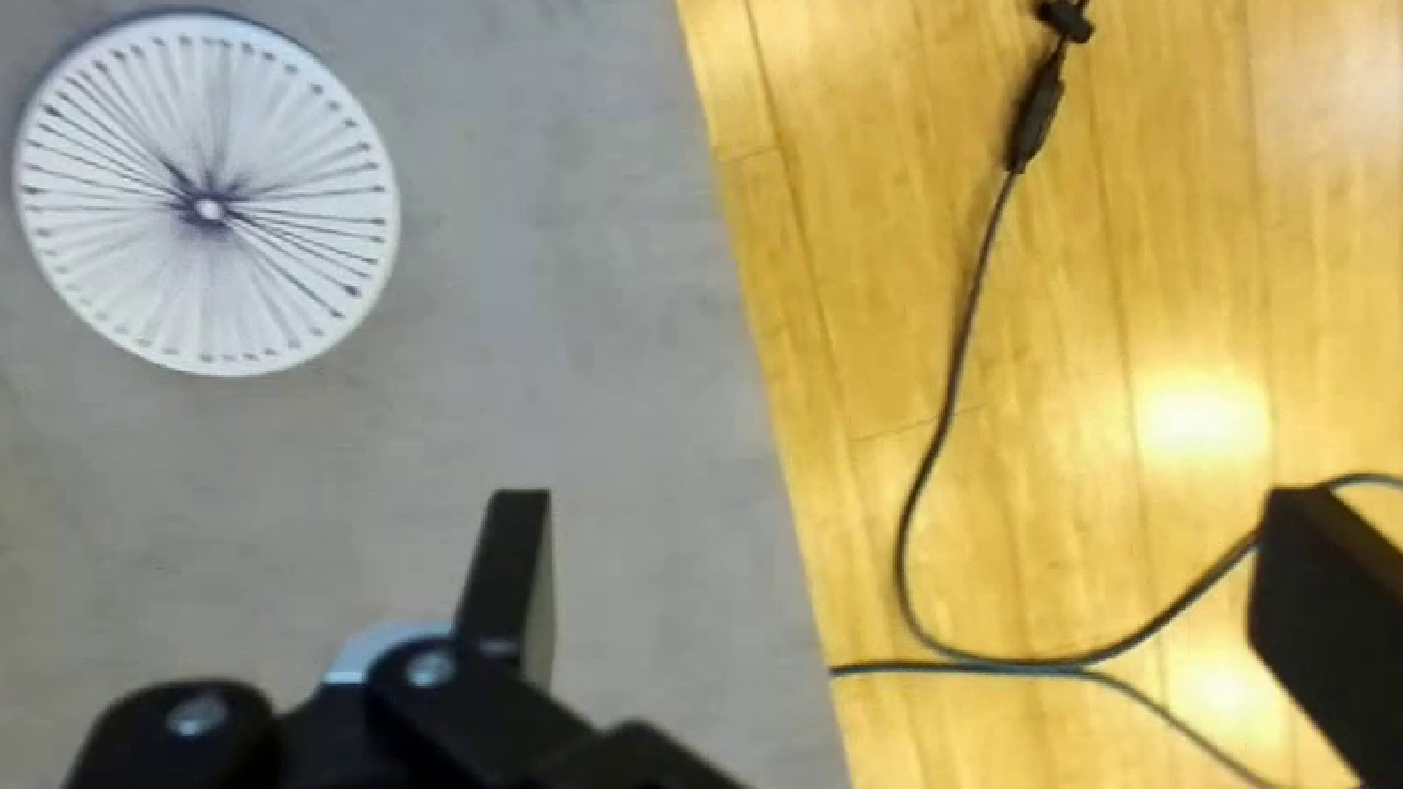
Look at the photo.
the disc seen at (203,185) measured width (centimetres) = 10.5
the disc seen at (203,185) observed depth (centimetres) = 36.3
